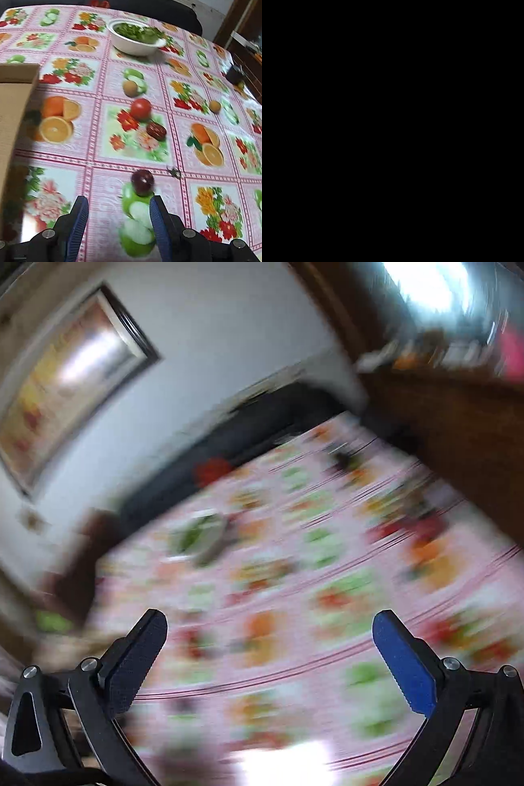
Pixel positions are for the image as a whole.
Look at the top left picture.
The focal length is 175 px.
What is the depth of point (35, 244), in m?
0.067
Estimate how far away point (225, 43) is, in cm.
116.2
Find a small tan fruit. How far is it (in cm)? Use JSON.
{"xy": [215, 106], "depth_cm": 31.8}
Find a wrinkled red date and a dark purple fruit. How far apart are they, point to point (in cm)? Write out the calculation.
Wrinkled red date: pixel (156, 131), depth ≈ 23.8 cm
Dark purple fruit: pixel (142, 181), depth ≈ 18.4 cm
Difference across the image ≈ 6.7 cm
Depth difference = 23.8 - 18.4 = 5.4 cm
Straight-line distance = √(difference across the image² + depth difference²) = √(6.7² + 5.4²) = 8.6 cm
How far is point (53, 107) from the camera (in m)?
0.236
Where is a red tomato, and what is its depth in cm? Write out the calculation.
Position in the image: (140, 108)
Opposite edges: (141, 98), (141, 121)
Size in pixels = 121 - 98 = 23 px
Actual size ≈ 3.4 cm
Depth = focal length · actual size / size in pixels = 175 · 3.4 / 23 = 25.9 cm
